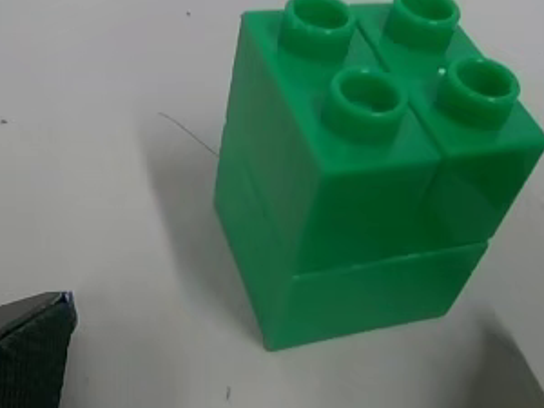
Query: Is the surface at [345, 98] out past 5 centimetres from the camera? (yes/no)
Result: yes
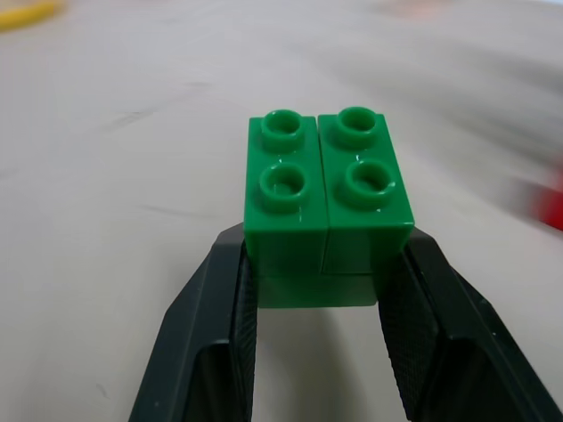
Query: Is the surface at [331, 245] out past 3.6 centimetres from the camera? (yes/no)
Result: yes
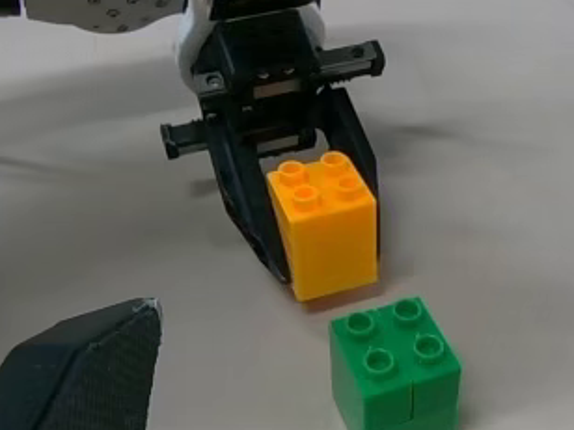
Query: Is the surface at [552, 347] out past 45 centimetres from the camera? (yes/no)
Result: no
